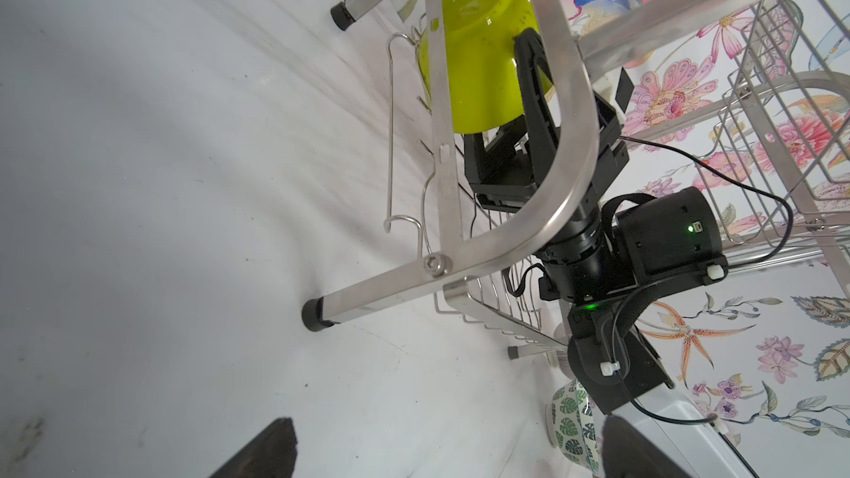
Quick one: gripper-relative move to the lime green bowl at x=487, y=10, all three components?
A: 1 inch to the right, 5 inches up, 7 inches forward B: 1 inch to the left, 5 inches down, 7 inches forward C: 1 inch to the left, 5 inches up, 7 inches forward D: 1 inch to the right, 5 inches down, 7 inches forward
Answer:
A
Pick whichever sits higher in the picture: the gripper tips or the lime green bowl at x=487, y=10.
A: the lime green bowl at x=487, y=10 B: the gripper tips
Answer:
A
